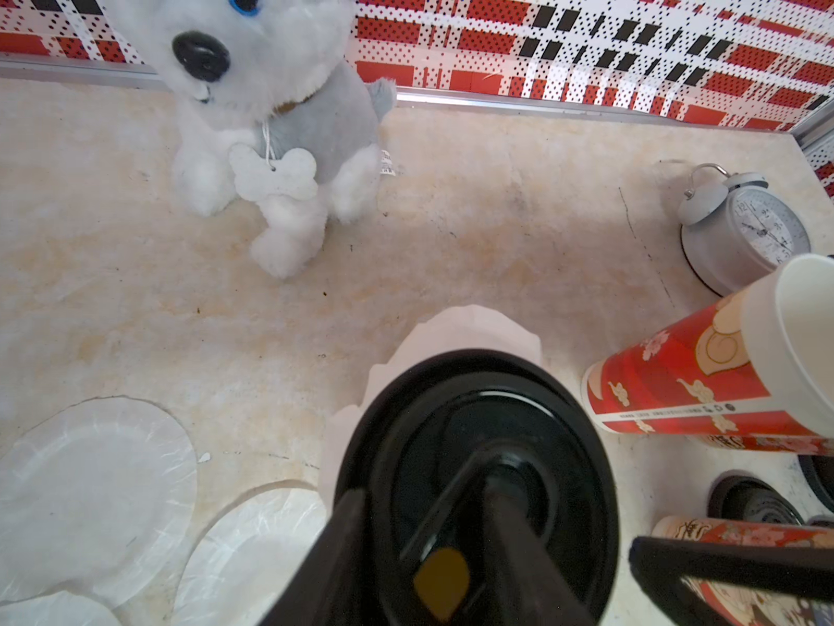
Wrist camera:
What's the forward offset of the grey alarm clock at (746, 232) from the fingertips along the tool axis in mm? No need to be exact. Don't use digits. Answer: two hundred ninety-six millimetres
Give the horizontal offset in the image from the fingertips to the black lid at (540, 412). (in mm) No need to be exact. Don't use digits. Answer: thirty-four millimetres to the right
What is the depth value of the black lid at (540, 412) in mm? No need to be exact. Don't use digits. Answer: one hundred four millimetres
